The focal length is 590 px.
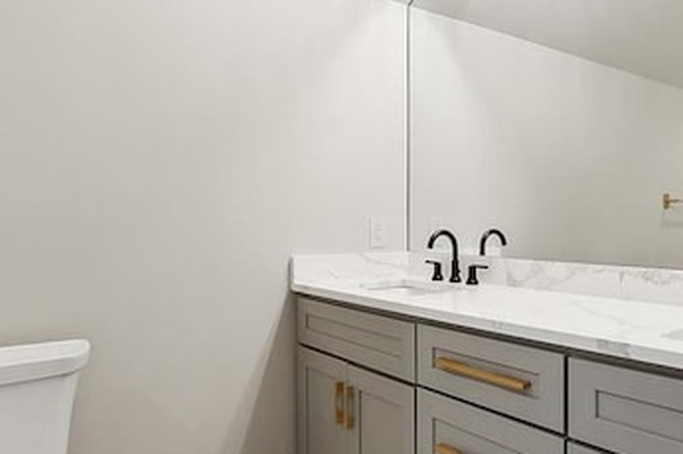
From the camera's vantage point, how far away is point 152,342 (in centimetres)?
212

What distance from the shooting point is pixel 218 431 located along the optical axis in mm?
2229

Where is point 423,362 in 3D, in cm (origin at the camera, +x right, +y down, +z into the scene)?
(23, 38, 164)

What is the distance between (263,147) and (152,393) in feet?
3.04

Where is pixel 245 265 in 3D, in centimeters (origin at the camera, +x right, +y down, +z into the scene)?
(-33, 14, 226)

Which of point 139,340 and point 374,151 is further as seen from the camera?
point 374,151

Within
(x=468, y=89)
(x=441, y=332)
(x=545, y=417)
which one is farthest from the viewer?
(x=468, y=89)

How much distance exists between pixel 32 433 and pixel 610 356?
58.5 inches

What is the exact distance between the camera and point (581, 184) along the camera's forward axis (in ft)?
6.05

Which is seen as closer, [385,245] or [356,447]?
[356,447]

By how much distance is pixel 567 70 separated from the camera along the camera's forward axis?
1941 mm

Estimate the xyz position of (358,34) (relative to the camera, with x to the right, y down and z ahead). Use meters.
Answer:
(0.08, -0.80, 2.50)

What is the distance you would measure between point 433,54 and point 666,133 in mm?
1185

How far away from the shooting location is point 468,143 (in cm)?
236

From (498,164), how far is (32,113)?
152cm

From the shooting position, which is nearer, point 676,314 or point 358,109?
point 676,314

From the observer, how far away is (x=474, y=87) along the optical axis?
235 cm

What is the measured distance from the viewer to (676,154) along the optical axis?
1548 millimetres

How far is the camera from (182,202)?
2.15m

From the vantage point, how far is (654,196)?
1.60 metres

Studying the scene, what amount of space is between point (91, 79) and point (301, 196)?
2.56ft

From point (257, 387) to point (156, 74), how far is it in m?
1.16

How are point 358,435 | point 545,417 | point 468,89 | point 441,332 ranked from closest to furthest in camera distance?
point 545,417, point 441,332, point 358,435, point 468,89
